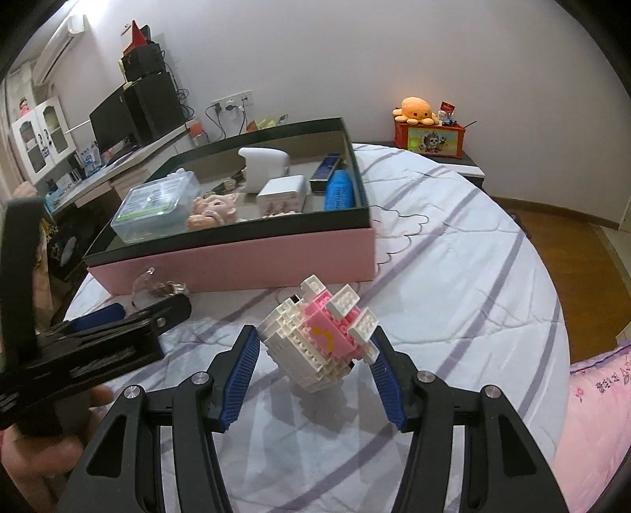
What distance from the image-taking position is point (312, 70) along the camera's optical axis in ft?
2.987

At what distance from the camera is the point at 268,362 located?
0.140 m

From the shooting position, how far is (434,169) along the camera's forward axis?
25.9 centimetres

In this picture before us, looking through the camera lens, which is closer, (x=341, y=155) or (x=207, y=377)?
(x=207, y=377)

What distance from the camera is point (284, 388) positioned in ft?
0.417

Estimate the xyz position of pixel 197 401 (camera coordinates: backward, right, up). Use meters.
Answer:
(-0.062, -0.035, -0.041)

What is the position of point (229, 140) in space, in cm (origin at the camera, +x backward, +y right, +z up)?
(-31.0, -12.1, 19.3)

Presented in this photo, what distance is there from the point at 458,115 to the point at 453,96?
110 mm

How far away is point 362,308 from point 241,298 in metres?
0.088

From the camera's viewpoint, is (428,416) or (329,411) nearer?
(428,416)

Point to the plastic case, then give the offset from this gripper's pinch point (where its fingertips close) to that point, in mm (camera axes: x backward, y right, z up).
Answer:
(157,205), offset (-48, -136, 93)

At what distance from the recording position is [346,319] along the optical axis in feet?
0.294

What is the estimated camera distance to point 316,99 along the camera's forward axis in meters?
1.031

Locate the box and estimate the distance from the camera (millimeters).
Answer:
[236, 264], 163 millimeters

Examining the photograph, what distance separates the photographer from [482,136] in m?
0.970

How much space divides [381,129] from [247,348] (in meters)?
1.342

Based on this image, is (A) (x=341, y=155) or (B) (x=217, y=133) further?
(B) (x=217, y=133)

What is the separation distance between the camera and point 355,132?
3.750 ft

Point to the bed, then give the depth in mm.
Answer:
(454, 253), 168 mm

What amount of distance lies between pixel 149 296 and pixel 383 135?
1.324 metres

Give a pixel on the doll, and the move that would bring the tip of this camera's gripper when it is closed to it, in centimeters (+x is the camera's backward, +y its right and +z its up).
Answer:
(212, 211), offset (-5.2, -8.0, 8.4)
